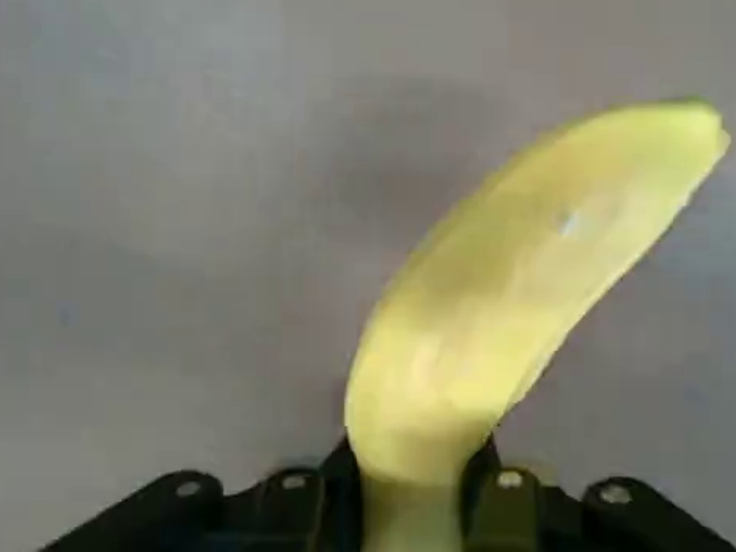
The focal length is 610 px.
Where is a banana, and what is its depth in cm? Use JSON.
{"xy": [483, 302], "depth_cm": 11.4}
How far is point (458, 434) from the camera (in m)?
0.12
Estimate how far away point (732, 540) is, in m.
0.25
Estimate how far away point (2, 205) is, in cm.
20.8
